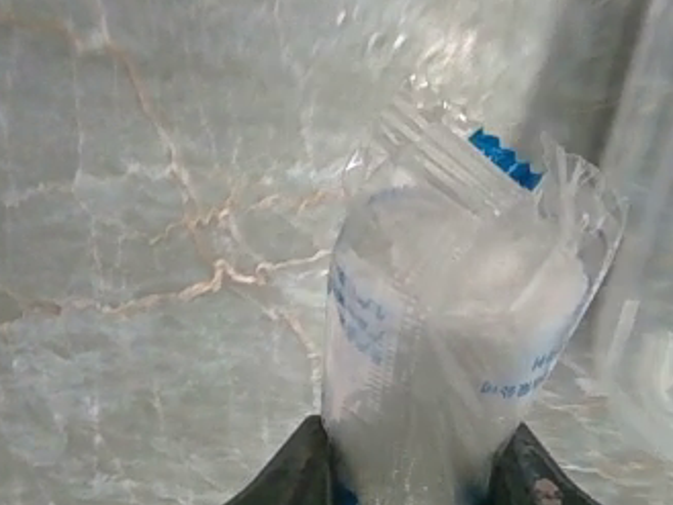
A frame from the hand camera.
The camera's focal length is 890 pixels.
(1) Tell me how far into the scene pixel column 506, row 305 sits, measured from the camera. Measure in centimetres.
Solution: 10.6 cm
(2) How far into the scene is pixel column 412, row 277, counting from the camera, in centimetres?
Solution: 10.6 cm
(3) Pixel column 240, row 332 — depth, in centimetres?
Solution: 25.2 cm
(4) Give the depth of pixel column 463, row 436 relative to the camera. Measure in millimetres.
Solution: 118 mm
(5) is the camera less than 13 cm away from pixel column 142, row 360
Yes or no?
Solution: no
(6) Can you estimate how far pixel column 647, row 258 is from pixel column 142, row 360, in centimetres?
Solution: 14.7 cm
